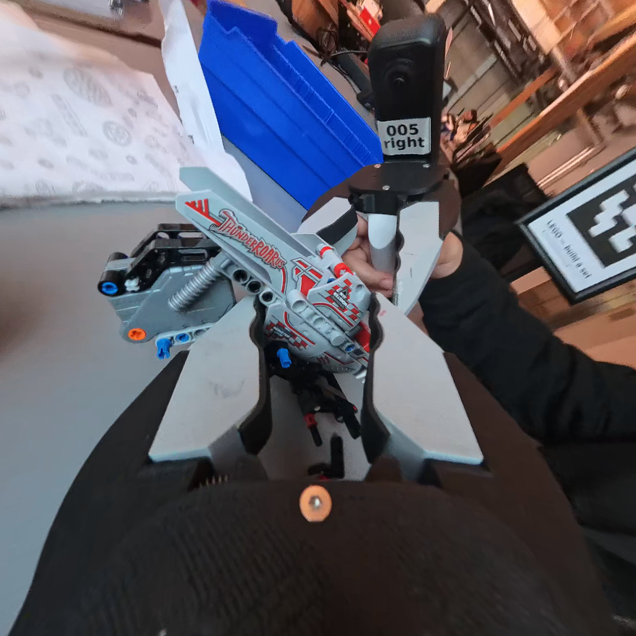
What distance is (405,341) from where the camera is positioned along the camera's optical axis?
0.10 meters

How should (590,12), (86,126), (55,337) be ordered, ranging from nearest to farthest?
(55,337) → (86,126) → (590,12)

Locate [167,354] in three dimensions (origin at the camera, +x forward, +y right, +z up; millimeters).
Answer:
(125, -70, -17)

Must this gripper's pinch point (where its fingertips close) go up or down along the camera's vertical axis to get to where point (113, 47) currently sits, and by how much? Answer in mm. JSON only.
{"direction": "up", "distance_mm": 285}

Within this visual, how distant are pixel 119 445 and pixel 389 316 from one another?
95 mm

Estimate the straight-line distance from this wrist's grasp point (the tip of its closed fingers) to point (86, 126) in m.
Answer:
0.23

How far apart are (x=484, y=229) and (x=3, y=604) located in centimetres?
129.4

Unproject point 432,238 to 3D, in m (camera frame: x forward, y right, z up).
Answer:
(0.161, 0.069, 0.048)

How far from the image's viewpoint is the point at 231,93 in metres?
0.32

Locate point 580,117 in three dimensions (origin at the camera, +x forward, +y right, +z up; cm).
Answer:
(443.3, 436.7, 333.8)

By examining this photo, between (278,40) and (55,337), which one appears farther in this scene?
(278,40)

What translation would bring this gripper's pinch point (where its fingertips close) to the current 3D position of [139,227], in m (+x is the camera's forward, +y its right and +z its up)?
(0.061, -0.142, 0.057)

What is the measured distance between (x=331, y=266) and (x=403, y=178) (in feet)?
0.42

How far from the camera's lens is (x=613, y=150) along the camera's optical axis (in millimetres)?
4209

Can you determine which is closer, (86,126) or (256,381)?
(256,381)

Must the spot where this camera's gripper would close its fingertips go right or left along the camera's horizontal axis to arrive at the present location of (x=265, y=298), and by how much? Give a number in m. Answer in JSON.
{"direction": "left", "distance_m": 0.023}

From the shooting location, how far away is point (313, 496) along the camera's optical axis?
0.171ft

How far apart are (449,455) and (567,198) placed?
812mm

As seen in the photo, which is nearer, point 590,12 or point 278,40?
point 278,40

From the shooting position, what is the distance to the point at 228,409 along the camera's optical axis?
72 millimetres

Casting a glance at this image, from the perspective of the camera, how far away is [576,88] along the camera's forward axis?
253.9 cm

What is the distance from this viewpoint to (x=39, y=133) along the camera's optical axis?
182 millimetres

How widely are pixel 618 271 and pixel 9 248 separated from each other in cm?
95.8

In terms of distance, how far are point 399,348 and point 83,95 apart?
30.4 cm

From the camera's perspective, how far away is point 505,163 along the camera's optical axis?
301.6 cm

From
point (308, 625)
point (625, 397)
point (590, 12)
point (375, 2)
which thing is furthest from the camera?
point (590, 12)

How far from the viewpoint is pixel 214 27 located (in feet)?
0.91
